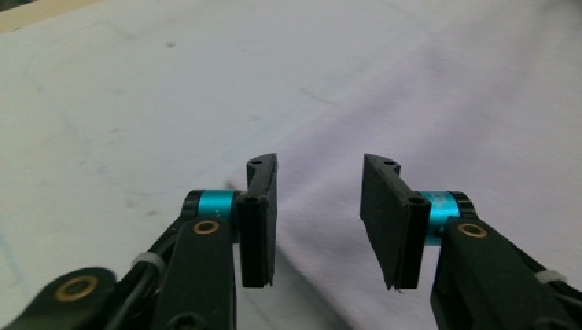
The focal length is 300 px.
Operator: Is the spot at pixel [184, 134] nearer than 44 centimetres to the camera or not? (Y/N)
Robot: Y
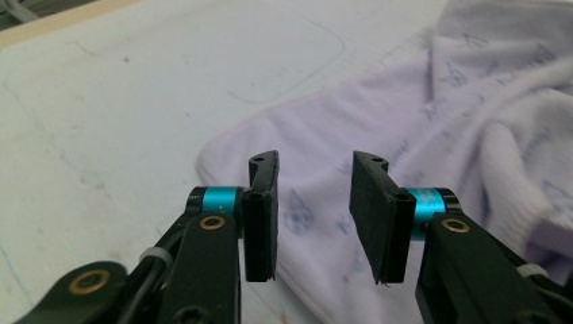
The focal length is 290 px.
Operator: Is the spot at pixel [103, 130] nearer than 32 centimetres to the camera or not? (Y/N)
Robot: Y
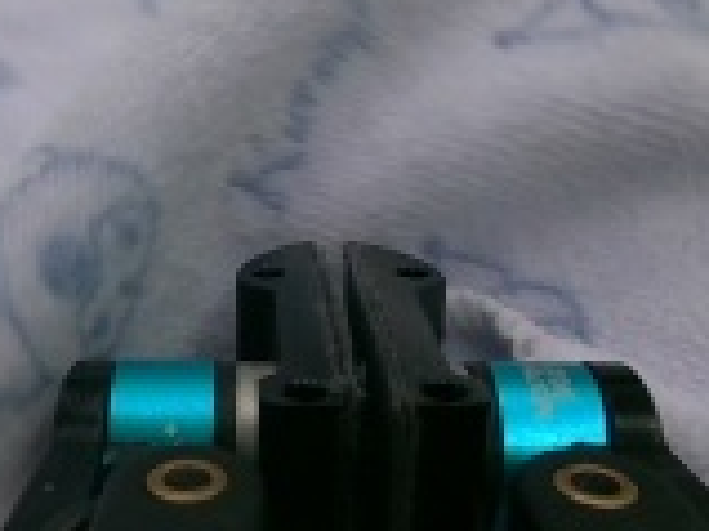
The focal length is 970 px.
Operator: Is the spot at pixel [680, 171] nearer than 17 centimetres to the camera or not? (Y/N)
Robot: Y
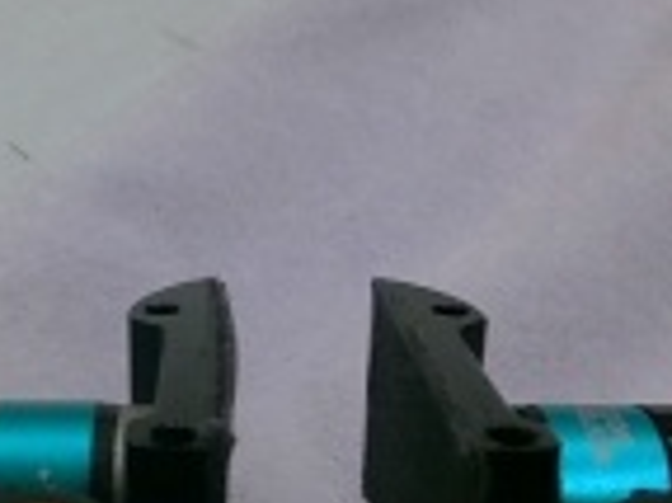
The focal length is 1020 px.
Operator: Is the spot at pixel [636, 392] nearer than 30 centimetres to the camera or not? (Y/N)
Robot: Y
